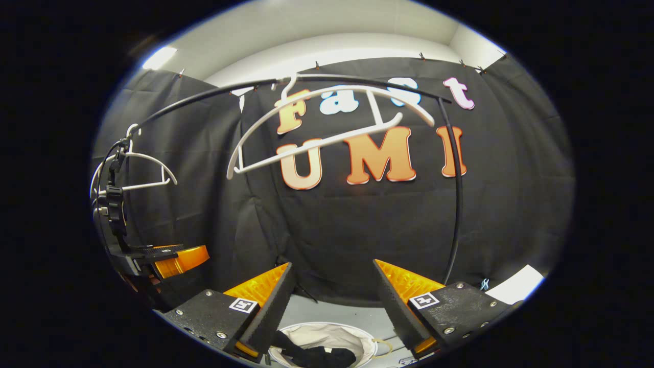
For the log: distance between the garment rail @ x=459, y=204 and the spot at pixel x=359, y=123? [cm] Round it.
72 cm.

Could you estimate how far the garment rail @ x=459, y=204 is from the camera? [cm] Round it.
33 cm.

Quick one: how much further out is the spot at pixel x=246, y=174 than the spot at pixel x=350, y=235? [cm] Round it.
17 cm.

